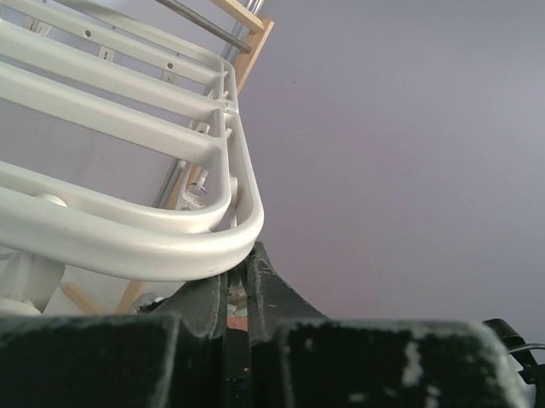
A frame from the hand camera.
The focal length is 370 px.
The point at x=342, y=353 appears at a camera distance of 33 mm.
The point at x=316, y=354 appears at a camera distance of 33 mm.
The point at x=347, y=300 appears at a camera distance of 809 mm.
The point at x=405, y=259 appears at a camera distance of 753 mm.
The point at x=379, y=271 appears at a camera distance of 777 mm.
